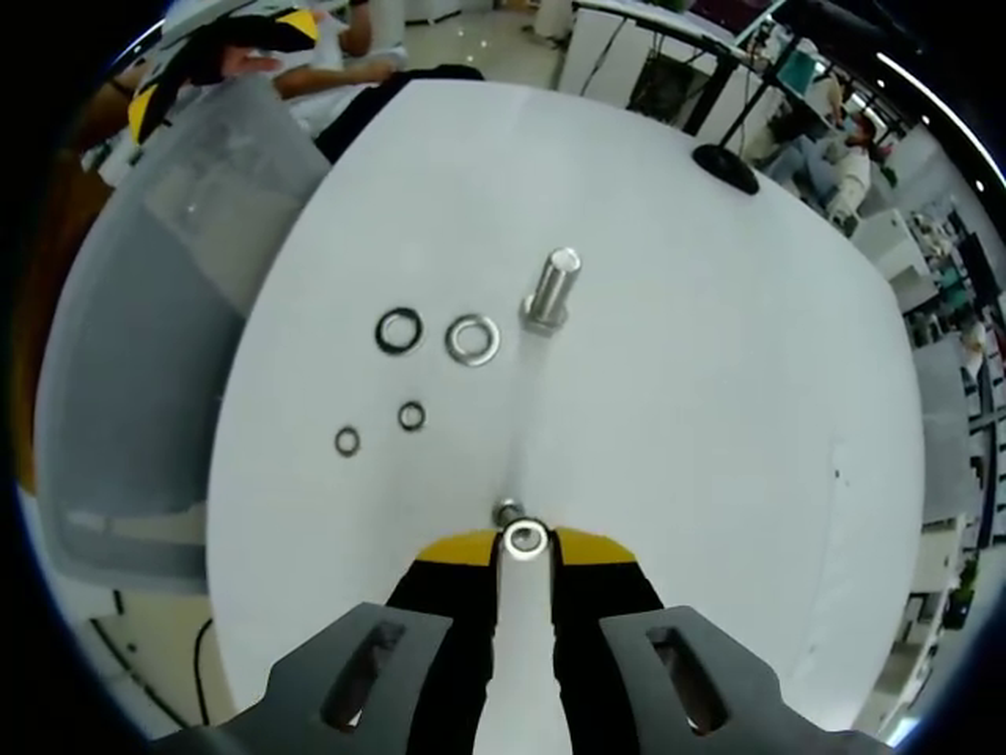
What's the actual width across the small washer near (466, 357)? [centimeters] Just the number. 3.6
